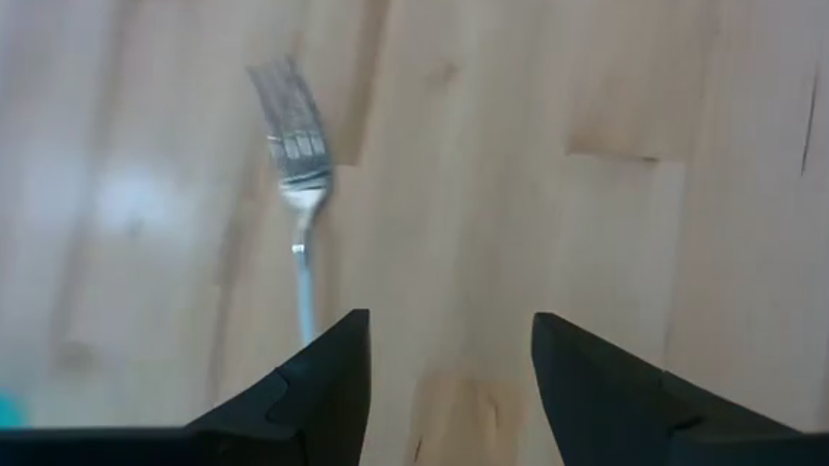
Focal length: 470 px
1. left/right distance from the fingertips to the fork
6.3 centimeters to the left
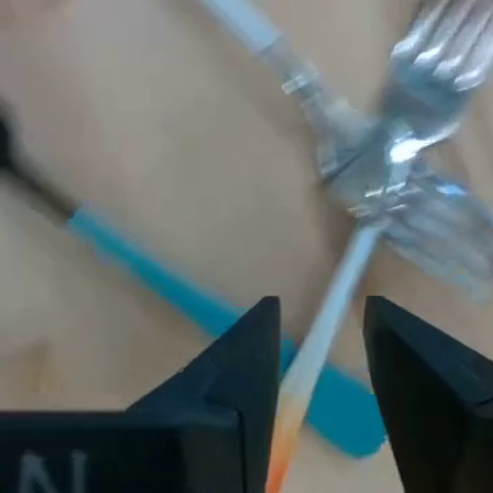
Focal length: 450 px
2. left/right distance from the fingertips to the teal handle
0.5 centimeters to the right
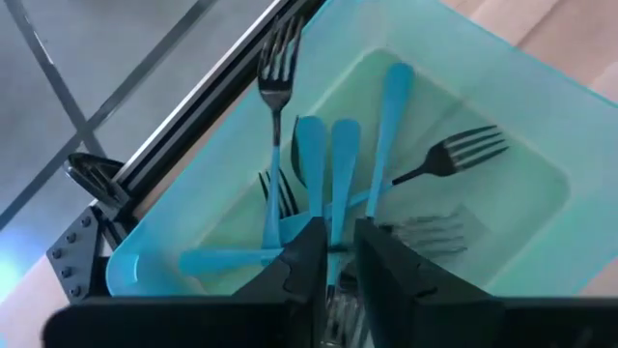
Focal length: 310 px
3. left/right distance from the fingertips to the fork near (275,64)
3.1 centimeters to the left
